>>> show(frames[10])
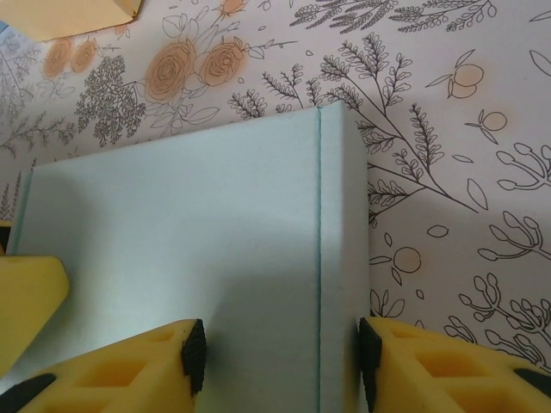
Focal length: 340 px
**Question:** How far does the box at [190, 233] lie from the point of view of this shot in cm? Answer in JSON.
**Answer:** {"estimate_cm": 10.5}

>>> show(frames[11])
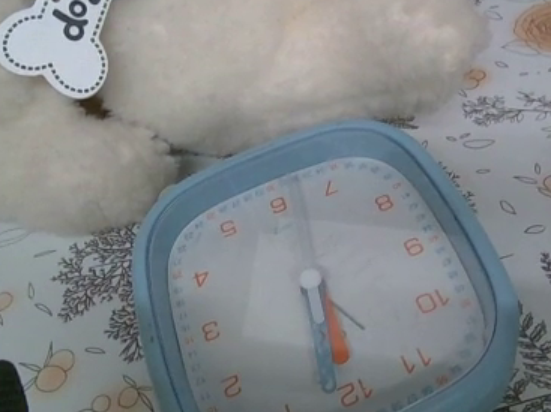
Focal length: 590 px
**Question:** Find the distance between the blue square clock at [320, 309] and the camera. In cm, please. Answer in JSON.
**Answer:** {"estimate_cm": 15.1}

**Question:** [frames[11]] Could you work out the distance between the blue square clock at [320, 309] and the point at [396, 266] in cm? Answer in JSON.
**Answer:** {"estimate_cm": 2.3}

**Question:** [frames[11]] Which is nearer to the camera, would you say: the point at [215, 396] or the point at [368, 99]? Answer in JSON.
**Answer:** {"estimate": "point at [215, 396]"}

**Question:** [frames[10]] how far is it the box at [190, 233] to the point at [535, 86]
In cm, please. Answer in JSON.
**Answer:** {"estimate_cm": 12.1}

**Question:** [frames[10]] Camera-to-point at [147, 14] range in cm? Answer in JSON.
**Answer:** {"estimate_cm": 22.8}

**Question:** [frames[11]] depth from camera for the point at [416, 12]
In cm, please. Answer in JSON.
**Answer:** {"estimate_cm": 16.7}

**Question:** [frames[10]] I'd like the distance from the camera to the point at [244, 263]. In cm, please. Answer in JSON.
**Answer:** {"estimate_cm": 9.5}

